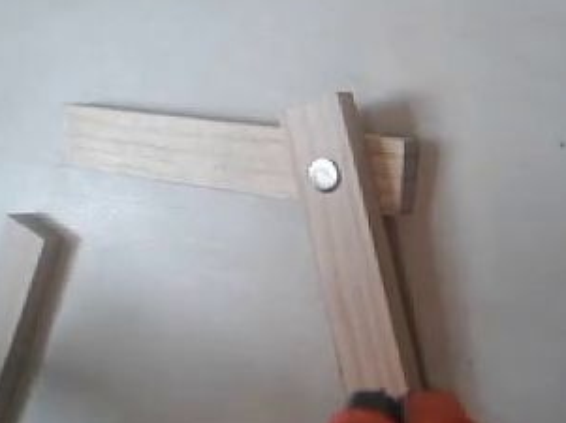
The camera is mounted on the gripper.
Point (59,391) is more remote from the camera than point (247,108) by 4.4 centimeters.
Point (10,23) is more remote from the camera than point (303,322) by 5.8 centimeters.
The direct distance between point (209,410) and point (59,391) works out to 5.6 centimeters.
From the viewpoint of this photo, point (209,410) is 25.1 centimeters away.
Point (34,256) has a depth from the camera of 28.2 centimeters.
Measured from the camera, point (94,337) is 27.5 centimeters away.
